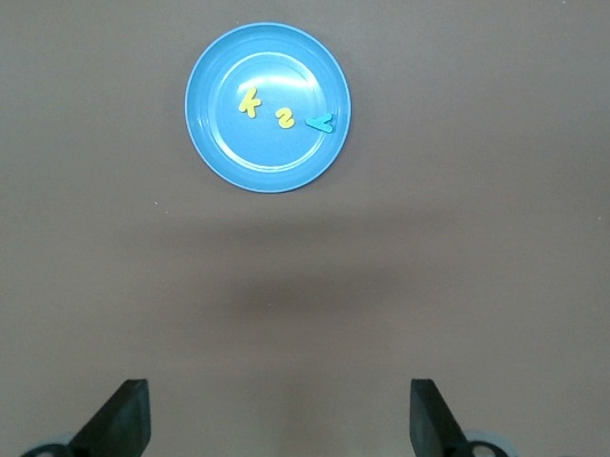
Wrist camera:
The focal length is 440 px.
**Question:** When you look at this photo, can you tell me which of the two, the blue plate seen at (216, 147) or the spot at (462, 448), is positioned farther away from the camera that took it?
**Answer:** blue plate seen at (216, 147)

**Question:** From the viewpoint of this shot, is the spot at (327, 354) under 1200 mm away? (yes/no)
**Answer:** Yes

**Question:** How far away from the viewer does the spot at (441, 264) sit, in mm?
**Answer:** 595

